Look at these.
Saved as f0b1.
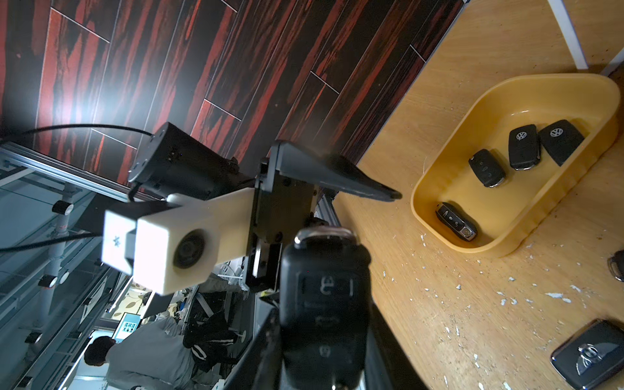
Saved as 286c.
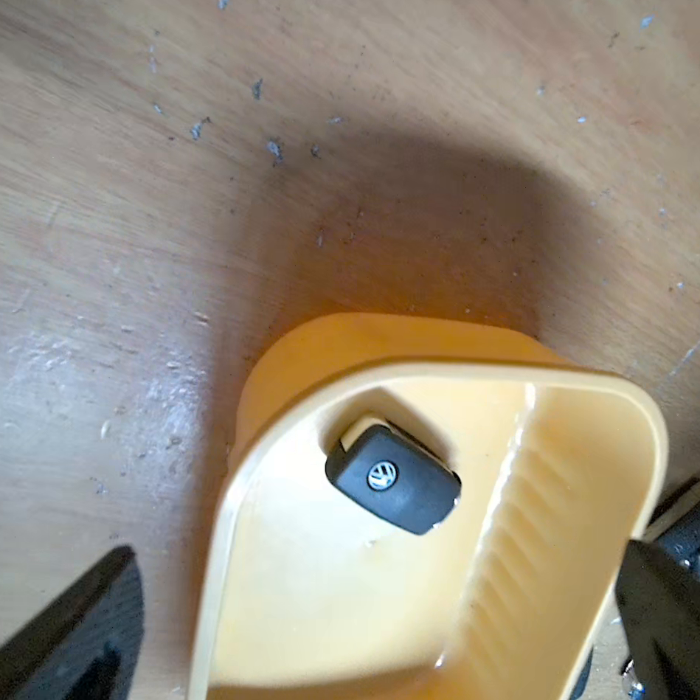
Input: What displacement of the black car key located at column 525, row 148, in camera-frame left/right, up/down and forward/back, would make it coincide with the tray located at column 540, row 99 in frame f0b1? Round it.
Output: 3 centimeters right, 7 centimeters up and 0 centimeters forward
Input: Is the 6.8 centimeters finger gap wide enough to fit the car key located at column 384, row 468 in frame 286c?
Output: yes
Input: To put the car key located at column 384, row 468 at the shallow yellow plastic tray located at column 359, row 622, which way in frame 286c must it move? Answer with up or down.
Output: down
